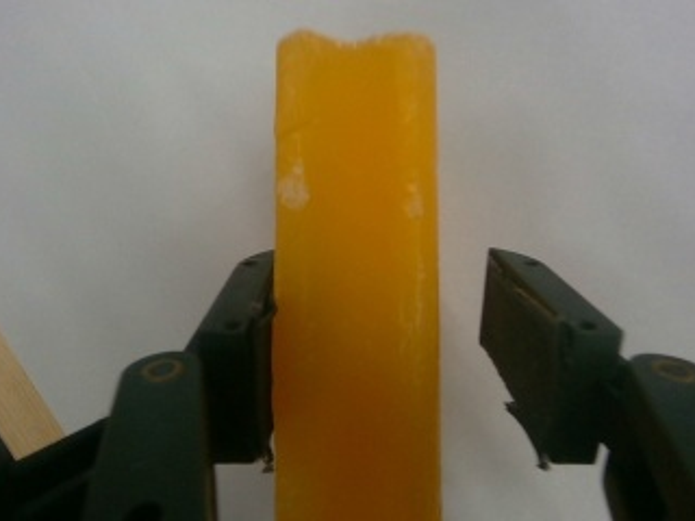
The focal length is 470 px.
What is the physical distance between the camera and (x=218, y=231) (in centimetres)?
15.0

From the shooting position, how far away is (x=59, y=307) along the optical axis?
151 mm

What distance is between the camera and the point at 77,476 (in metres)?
0.060

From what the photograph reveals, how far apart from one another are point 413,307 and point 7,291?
0.142 meters

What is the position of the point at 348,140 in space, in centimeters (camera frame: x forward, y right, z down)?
(8.7, 0.0, -2.2)

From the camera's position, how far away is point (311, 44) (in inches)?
3.33

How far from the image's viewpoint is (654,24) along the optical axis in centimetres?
14.6

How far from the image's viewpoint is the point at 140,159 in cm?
15.1

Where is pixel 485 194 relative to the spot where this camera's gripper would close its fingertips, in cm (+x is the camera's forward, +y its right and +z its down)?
(3.4, 3.4, -2.7)

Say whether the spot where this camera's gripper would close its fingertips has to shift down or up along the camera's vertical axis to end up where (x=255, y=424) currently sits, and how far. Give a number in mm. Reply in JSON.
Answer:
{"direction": "down", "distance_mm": 19}

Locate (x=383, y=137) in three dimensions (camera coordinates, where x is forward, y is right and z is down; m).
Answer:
(0.086, 0.007, -0.022)

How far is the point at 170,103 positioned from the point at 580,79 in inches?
5.13

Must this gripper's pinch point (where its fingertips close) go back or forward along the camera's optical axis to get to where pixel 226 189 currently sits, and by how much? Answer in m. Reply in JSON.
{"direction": "forward", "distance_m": 0.038}

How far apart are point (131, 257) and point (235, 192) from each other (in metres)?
0.039

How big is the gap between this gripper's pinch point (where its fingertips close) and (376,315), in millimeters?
38

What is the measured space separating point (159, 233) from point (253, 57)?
0.064 metres

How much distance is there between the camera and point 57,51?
0.154 metres

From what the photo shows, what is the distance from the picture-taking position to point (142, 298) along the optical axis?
0.150m

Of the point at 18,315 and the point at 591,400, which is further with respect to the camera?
the point at 18,315

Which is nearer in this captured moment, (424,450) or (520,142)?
(424,450)

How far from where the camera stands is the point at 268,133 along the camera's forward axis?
0.151 m

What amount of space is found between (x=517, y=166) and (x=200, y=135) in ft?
0.330

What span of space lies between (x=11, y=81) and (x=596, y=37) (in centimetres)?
18.8

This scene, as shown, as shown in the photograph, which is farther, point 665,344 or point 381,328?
point 665,344

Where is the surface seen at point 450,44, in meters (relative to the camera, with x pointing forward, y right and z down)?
(0.149, 0.033, -0.068)
